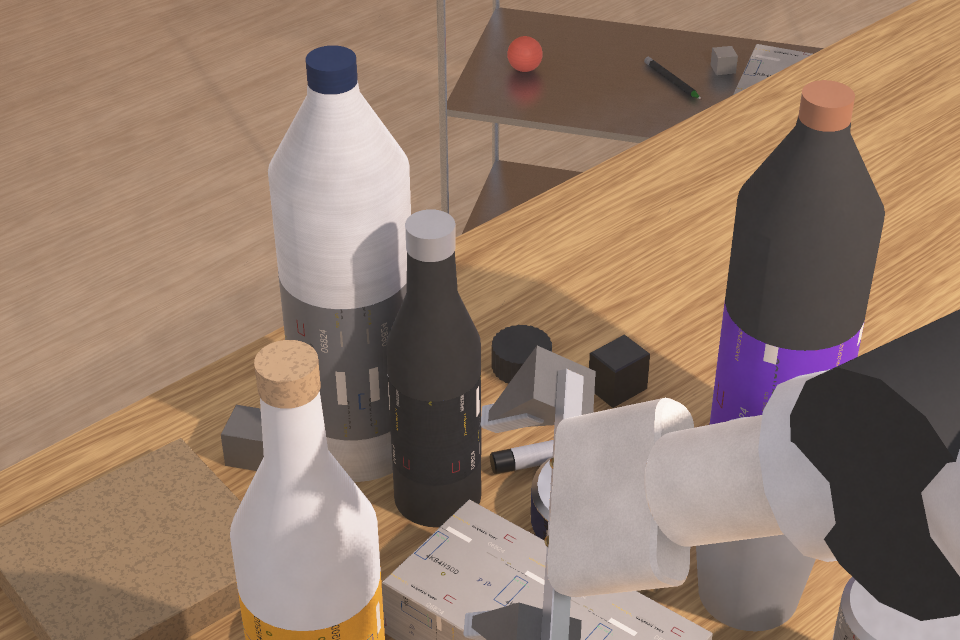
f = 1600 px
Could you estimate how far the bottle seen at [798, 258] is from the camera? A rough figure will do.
about 37 in
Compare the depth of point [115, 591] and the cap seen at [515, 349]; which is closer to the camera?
point [115, 591]
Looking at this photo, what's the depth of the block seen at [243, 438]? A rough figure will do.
about 43 in
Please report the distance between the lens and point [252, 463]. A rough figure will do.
about 44 in
